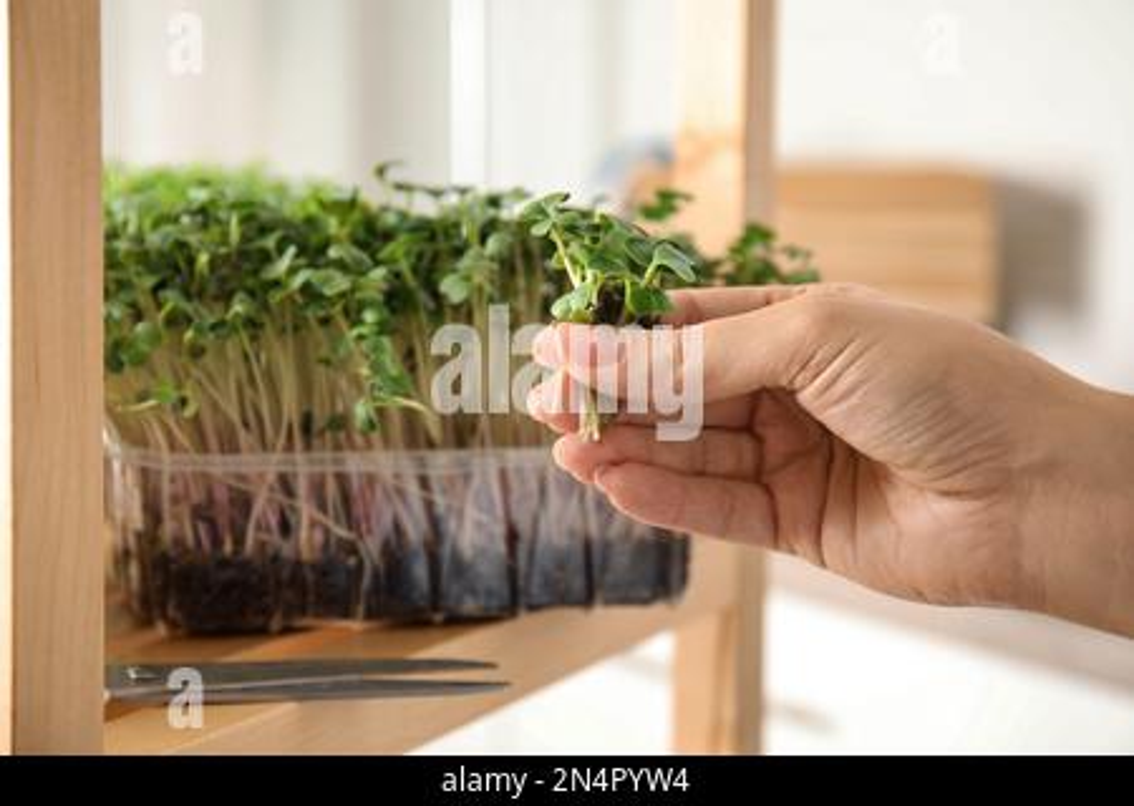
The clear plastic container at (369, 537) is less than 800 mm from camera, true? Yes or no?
yes
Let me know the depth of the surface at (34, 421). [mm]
approx. 437 mm
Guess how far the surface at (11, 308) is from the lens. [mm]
approx. 432 mm
